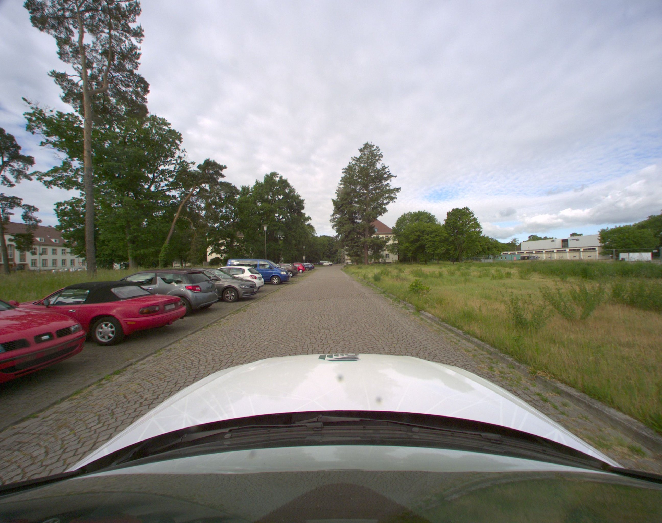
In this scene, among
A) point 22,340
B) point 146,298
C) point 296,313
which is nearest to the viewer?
point 22,340

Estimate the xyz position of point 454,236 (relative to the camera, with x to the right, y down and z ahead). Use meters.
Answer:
(25.40, -4.95, 53.00)

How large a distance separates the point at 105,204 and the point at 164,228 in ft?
24.7

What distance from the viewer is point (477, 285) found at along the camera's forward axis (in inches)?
493

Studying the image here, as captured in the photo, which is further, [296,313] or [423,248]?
[423,248]

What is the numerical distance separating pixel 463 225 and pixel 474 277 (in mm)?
36856

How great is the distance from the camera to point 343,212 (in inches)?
2361

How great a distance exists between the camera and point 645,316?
552cm

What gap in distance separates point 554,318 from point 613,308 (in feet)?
6.51

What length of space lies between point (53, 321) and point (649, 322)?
36.1 ft

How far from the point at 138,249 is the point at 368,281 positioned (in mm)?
40057

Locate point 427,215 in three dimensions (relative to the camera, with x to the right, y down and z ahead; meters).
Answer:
(29.47, -14.10, 79.07)

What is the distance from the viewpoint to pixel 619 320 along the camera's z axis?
5.44 metres

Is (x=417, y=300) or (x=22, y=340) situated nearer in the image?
(x=22, y=340)

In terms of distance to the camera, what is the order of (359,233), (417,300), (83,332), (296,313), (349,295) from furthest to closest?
(359,233) > (349,295) > (417,300) > (296,313) > (83,332)

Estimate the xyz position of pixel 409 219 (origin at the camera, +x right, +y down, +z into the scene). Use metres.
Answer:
(23.36, -12.73, 78.27)

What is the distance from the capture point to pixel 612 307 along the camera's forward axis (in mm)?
6439

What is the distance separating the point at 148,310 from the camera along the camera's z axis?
5257mm

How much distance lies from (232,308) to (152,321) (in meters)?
3.97

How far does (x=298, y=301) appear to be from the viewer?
10076mm

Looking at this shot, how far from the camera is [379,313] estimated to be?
730 centimetres

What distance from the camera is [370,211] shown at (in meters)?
55.2

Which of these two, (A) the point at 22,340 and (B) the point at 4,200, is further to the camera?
(B) the point at 4,200
